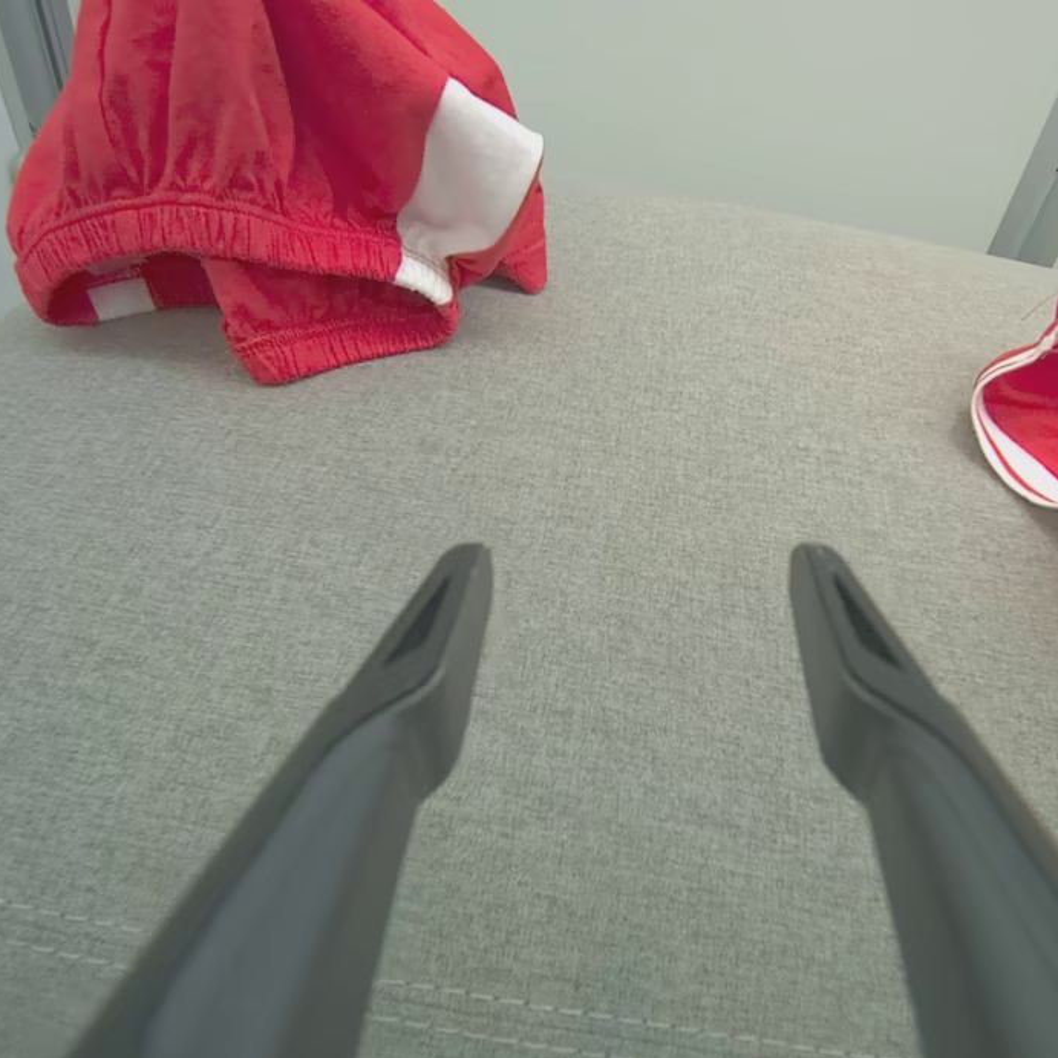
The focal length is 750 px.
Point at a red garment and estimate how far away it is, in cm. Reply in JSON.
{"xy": [287, 158], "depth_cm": 24.0}
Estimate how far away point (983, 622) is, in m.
0.229
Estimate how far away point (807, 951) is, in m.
0.173
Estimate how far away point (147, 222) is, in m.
0.236
